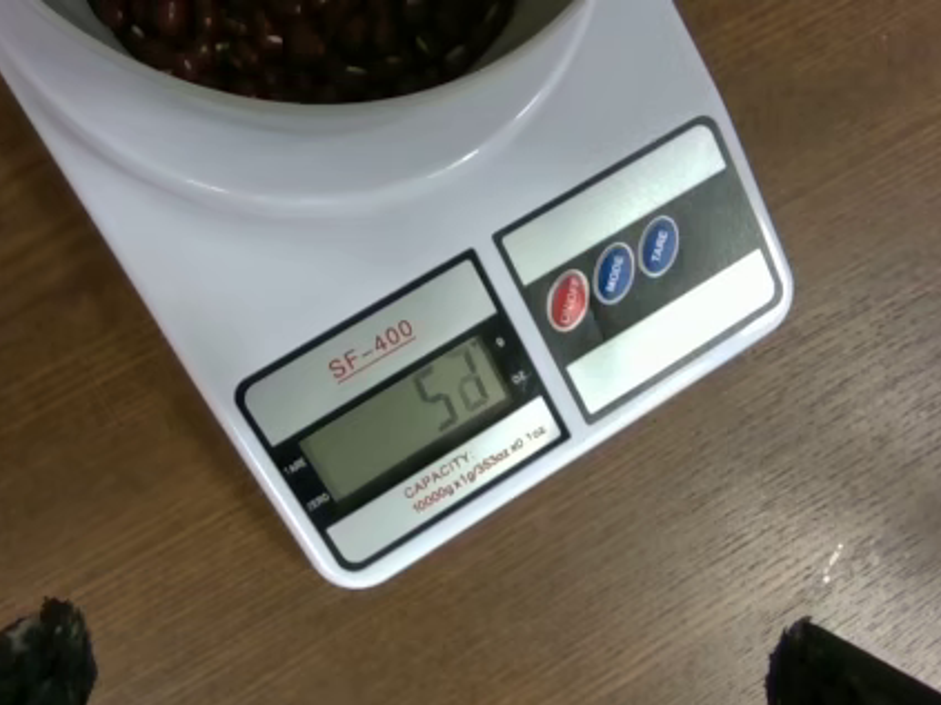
<question>How far ahead of your fingertips is the display at (423, 412), counting only the way the gripper faces? [centimetres] Round it.</question>
<answer>9</answer>
